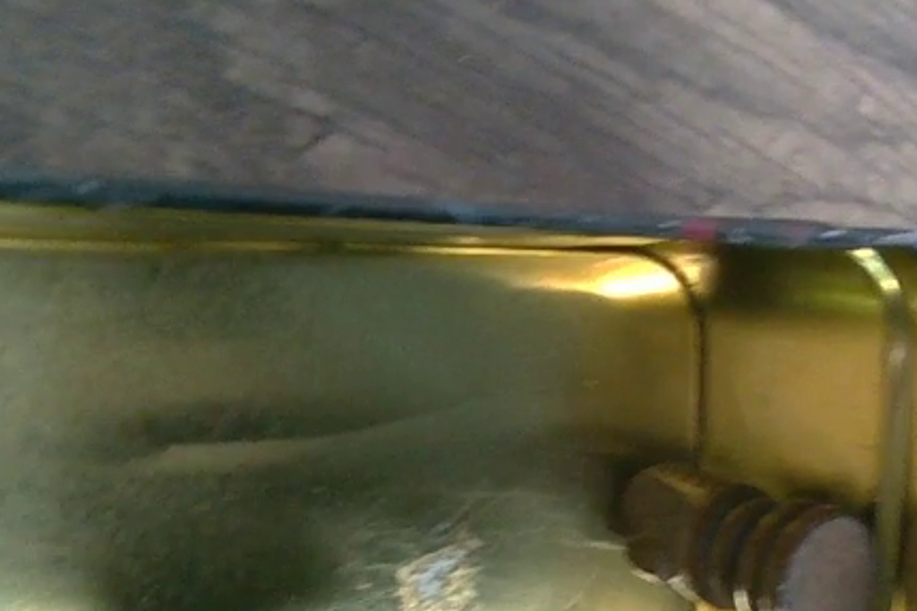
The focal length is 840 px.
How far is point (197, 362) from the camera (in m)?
0.102
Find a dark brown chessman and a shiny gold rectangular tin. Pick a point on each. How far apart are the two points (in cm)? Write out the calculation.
Dark brown chessman: pixel (789, 565), depth ≈ 9.3 cm
Shiny gold rectangular tin: pixel (225, 449), depth ≈ 10.4 cm
Gap across the image ≈ 6.9 cm
Depth gap = 10.4 − 9.3 = 1.1 cm
Straight-line distance = √(gap across the image² + depth gap²) = √(6.9² + 1.1²) = 7.0 cm
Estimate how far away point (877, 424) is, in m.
0.097
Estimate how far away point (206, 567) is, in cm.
10.5
